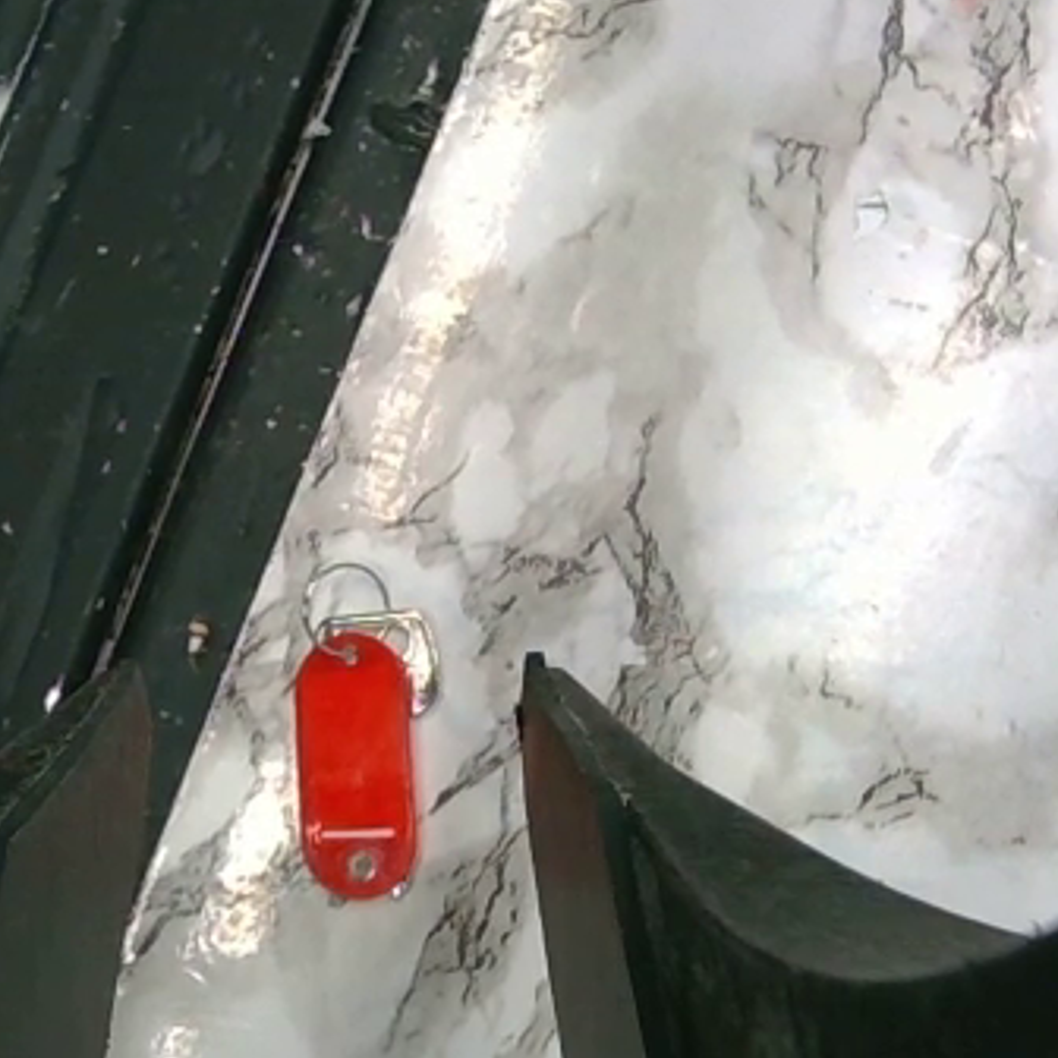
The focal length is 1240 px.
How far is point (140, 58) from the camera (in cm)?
26.7
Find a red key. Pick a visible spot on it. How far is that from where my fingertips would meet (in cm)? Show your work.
Where the fingertips would meet: pixel (329, 699), depth ≈ 14.9 cm
Red key: pixel (354, 700), depth ≈ 23.3 cm
Ahead = object depth − fingertip depth = 23.3 − 14.9 = 8.4 cm
Right of the fingertips ≈ 0.1 cm
Down from the fingertips ≈ 1.1 cm
Total distance = √(ahead² + right² + down²) = √(8.4² + 0.1² + 1.1²) = 8.5 cm
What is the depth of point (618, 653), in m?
0.230
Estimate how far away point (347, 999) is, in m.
0.228
